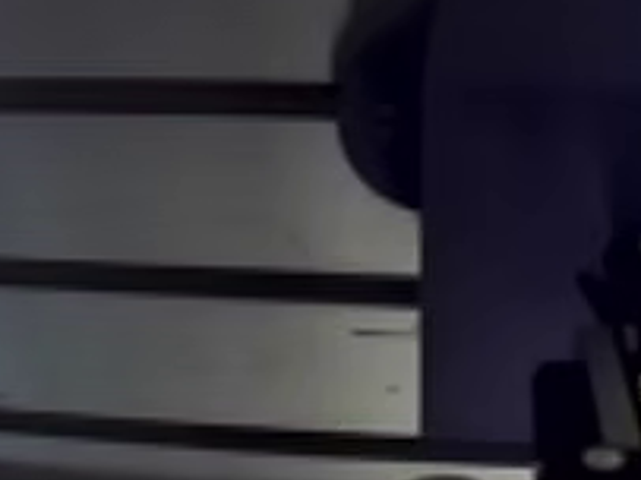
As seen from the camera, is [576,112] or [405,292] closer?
[576,112]

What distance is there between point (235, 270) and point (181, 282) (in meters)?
0.015

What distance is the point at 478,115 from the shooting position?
191 mm

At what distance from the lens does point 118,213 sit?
11.61 inches

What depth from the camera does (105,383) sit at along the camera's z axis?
1.060ft

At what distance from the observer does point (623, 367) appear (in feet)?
0.518

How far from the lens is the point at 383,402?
0.313 m

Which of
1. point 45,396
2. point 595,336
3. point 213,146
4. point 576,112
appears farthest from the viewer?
point 45,396

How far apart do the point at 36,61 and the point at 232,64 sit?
47 millimetres

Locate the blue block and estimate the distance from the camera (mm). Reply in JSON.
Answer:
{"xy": [557, 124], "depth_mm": 190}

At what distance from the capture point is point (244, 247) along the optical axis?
29.5 cm

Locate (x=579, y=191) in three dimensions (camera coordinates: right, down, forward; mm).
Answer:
(42, -8, 196)

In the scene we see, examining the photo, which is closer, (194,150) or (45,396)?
(194,150)

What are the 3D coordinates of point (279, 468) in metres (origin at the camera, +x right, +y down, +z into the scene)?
(-0.012, 0.063, 0.332)

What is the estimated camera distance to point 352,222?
0.942 ft

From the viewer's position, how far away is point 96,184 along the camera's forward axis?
291 millimetres

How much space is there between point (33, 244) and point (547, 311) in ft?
0.484

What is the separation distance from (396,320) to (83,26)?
0.342ft
